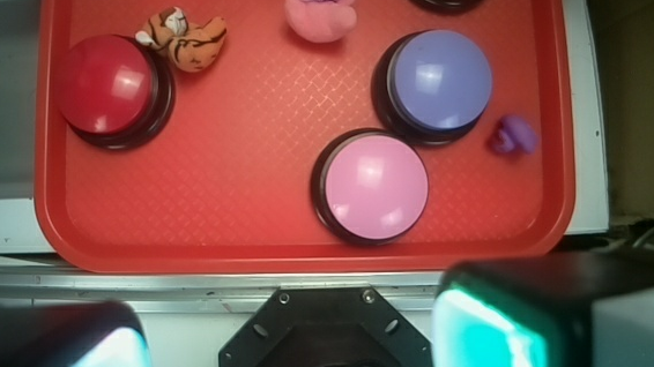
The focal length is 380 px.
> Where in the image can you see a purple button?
440,80
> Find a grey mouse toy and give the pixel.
There isn't a grey mouse toy in this view.
